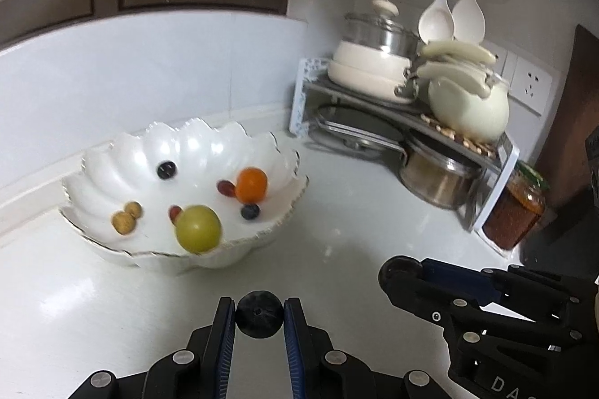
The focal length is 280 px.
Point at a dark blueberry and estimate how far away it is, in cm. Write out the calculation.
Pixel: (260, 322)
Edge pixels: (259, 290), (259, 338)
Span in pixels = 338 - 290 = 48 px
Actual span ~ 2.2 cm
Distance = focal length * actual span / span in pixels = 280 * 2.2 / 48 = 12.8 cm
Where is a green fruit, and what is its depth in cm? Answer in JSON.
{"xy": [198, 228], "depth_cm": 26.5}
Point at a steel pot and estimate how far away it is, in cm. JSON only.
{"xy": [436, 178], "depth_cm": 38.6}
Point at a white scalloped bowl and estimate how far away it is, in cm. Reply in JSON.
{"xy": [105, 169], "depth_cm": 33.0}
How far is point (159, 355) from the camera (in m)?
0.21
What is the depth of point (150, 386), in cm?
6.4
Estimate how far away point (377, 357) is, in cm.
22.2
